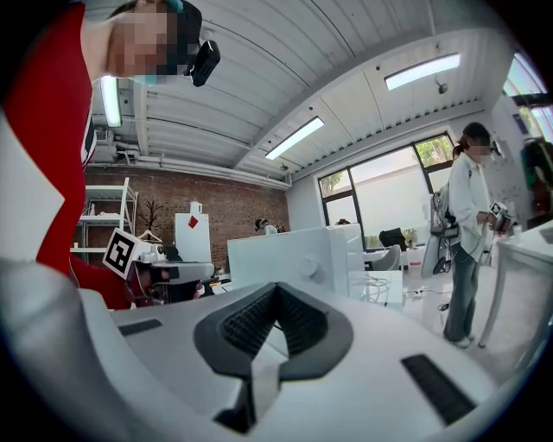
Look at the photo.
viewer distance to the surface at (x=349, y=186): 2.88 m
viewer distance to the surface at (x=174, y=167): 1.92 m
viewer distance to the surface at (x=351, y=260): 0.29 m
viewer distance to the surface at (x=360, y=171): 2.67 m
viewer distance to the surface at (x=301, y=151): 2.69 m
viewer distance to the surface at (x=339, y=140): 2.34 m
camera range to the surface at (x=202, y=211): 2.38 m
